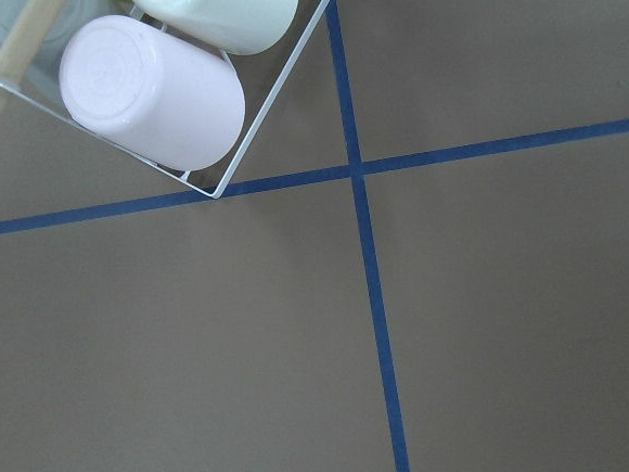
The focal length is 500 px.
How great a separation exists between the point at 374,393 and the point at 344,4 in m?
0.303

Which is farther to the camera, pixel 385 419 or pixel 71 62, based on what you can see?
pixel 385 419

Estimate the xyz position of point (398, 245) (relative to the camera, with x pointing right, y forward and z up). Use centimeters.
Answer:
(6.4, 38.4, -0.7)

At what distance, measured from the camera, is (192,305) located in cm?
39.8

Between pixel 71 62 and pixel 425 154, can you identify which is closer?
pixel 71 62

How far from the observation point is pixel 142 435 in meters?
0.396

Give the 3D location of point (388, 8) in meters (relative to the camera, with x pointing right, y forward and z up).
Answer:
(0.058, 0.395, 0.179)

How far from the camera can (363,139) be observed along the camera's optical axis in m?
0.391

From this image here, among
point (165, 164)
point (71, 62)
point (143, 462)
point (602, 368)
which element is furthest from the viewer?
point (143, 462)

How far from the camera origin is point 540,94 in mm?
380

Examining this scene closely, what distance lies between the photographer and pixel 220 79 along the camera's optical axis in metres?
0.287

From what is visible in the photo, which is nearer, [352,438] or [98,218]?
[352,438]

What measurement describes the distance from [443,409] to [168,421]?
210 mm

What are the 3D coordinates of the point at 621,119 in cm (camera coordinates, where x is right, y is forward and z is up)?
(23.1, 37.3, 8.7)

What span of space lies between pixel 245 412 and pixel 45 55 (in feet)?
0.905

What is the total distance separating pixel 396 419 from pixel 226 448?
132 mm

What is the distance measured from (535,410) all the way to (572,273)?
10.4cm

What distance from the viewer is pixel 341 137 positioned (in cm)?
39.3

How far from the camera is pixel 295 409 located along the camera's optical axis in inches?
15.18

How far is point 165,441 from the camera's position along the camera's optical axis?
394mm

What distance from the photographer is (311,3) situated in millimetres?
400

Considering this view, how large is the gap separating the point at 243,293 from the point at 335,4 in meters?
0.239

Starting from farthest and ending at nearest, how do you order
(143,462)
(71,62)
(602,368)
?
(143,462), (602,368), (71,62)
